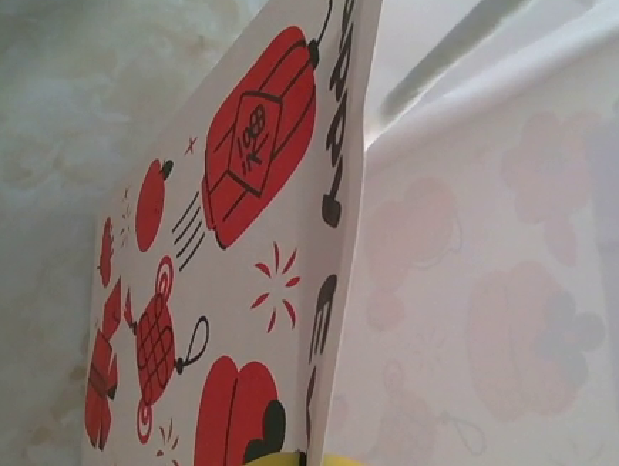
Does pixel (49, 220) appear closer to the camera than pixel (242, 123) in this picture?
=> No.
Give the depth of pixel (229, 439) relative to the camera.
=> 12.5 centimeters.
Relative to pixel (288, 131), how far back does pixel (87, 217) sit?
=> 20.1 centimeters.
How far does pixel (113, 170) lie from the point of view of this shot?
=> 34.1 centimeters.
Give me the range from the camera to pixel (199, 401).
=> 14.3 centimeters.
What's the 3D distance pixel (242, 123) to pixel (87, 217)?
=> 21.0 centimeters.
